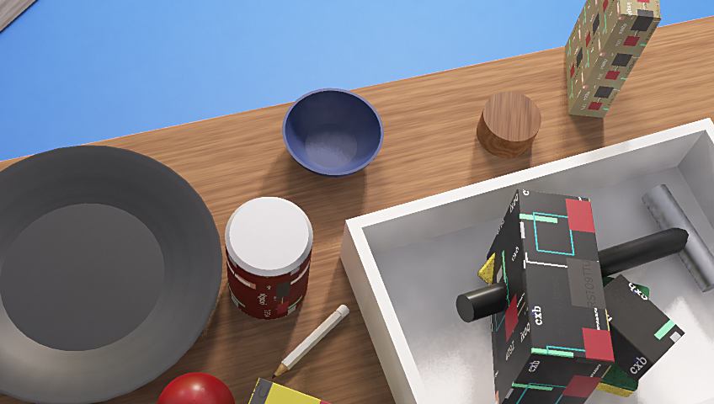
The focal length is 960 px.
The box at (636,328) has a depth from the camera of 83.5cm.
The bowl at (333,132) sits 98.2cm from the camera.
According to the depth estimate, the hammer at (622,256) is 89.1cm from the camera.
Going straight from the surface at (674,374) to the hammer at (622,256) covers 12.0cm.
